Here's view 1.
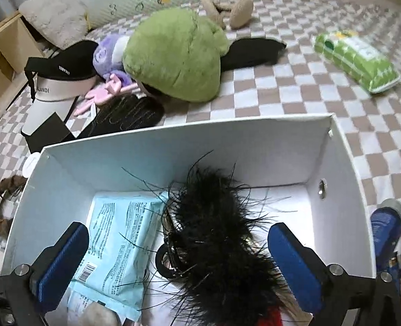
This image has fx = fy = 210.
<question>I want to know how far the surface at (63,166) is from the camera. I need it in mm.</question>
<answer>238 mm</answer>
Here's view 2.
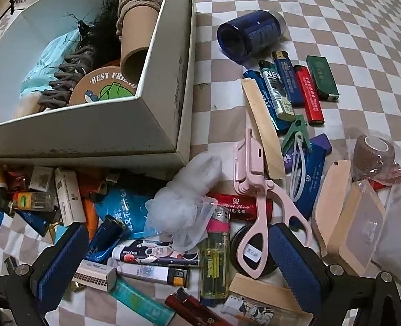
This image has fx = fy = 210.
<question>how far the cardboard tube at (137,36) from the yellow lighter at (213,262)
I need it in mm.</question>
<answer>200 mm</answer>
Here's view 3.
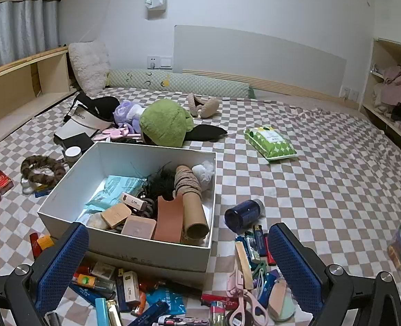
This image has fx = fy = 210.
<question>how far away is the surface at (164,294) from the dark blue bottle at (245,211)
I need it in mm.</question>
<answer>243 mm</answer>
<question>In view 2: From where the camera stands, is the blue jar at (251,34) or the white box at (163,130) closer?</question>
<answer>the white box</answer>
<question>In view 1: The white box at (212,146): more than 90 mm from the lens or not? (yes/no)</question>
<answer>yes</answer>
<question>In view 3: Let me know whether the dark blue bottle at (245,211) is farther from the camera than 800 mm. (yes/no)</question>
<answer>no</answer>
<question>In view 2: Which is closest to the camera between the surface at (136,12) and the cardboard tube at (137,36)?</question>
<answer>the cardboard tube at (137,36)</answer>
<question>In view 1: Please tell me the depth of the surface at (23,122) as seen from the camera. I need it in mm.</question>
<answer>460 mm</answer>
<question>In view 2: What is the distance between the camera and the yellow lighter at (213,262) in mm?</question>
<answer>167 mm</answer>
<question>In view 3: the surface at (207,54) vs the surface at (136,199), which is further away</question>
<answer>the surface at (207,54)</answer>
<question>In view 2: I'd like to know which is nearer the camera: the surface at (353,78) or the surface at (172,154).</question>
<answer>the surface at (172,154)</answer>
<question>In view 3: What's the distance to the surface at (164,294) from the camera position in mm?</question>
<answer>313 mm</answer>
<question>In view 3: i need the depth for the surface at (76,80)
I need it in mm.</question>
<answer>1053 mm</answer>
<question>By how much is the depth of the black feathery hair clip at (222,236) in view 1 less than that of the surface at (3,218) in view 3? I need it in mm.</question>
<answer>177 mm</answer>
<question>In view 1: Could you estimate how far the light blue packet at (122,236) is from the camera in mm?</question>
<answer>219 mm</answer>
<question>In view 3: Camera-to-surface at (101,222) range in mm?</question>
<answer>376 mm</answer>
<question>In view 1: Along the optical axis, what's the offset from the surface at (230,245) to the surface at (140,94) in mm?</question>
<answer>232 mm</answer>
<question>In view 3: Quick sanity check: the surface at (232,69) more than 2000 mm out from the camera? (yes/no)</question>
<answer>no</answer>
